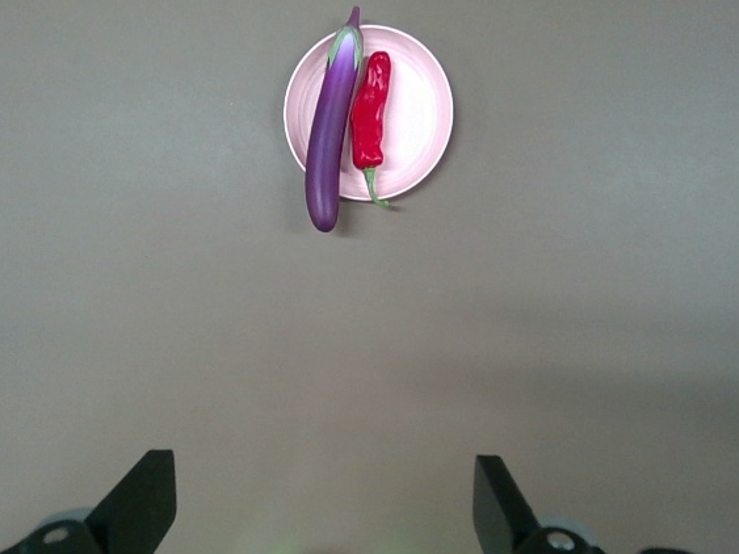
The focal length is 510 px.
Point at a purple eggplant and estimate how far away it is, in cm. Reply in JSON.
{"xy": [345, 50], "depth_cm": 55.3}
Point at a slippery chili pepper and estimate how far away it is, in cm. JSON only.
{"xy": [369, 105], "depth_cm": 57.2}
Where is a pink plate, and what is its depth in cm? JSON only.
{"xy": [419, 108], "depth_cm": 60.7}
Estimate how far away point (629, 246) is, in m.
0.621
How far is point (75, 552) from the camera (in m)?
0.099
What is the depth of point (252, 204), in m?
0.642
